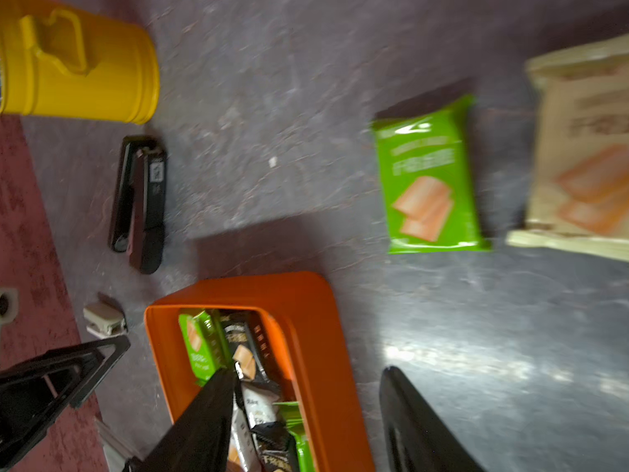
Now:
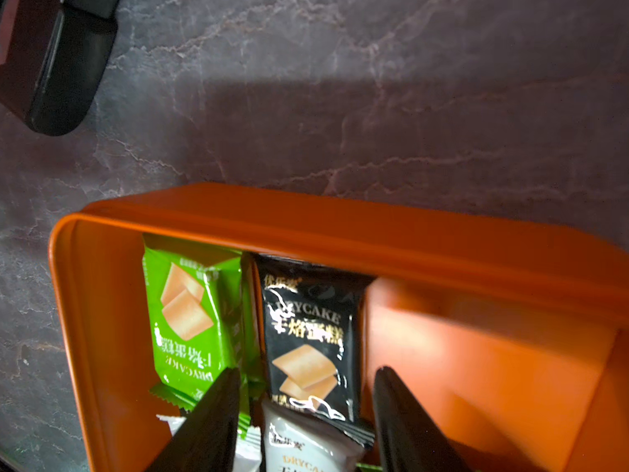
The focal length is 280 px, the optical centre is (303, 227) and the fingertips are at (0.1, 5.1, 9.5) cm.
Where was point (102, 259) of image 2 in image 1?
[164, 322]
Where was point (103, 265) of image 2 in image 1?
[165, 324]
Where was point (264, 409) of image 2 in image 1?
[241, 385]
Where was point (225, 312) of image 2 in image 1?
[206, 335]
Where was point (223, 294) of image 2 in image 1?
[203, 327]
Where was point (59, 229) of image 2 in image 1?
[146, 313]
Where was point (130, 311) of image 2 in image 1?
[178, 344]
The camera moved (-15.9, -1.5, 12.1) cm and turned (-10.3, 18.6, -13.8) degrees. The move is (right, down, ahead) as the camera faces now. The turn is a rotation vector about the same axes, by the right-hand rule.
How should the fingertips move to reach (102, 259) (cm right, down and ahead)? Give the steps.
Match in image 1: (164, 322)
Lens distortion: small
Without the rotation = (164, 322) rotated by (10.3, -18.6, 13.8) degrees = (14, 231)
Disparity in x = 14 - 102 = -88 px
Pixels from centre = 14 - 303 = -289 px
Depth = (focal length × move right - pixels from centre × move ahead) / disparity = (280 × (-15.9) - (-289) × 12.1) / (-88) = (-4452 - (-3496.9)) / (-88) = -955.1 / (-88) = 10.9 cm
Right of the camera = (x - centre x) × depth / focal length = (102 - 303) × 10.9 / 280 = -7.8 cm
Down from the camera = (y - centre y) × depth / focal length = (259 - 227) × 10.9 / 280 = 1.2 cm
From the fingertips = (right, down, depth) - fingertips = (-7.8, 1.2, 10.9) - (0.1, 5.1, 9.5) = (-7.9, -3.9, 1.4) cm
Between the fingers? no
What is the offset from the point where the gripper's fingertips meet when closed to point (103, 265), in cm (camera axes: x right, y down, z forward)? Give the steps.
Match in image 1: (165, 324)
Lens distortion: small
Without the rotation = (165, 324) rotated by (10.3, -18.6, 13.8) degrees = (15, 233)
Disparity in x = 15 - 103 = -88 px
Pixels from centre = 15 - 303 = -288 px
Depth = (focal length × move right - pixels from centre × move ahead) / disparity = (280 × (-15.9) - (-288) × 12.1) / (-88) = (-4452 - (-3484.8)) / (-88) = -967.2 / (-88) = 11.0 cm
Right of the camera = (x - centre x) × depth / focal length = (103 - 303) × 11.0 / 280 = -7.9 cm
Down from the camera = (y - centre y) × depth / focal length = (265 - 227) × 11.0 / 280 = 1.5 cm
From the fingertips = (right, down, depth) - fingertips = (-7.9, 1.5, 11.0) - (0.1, 5.1, 9.5) = (-8.0, -3.6, 1.5) cm
Between the fingers? no
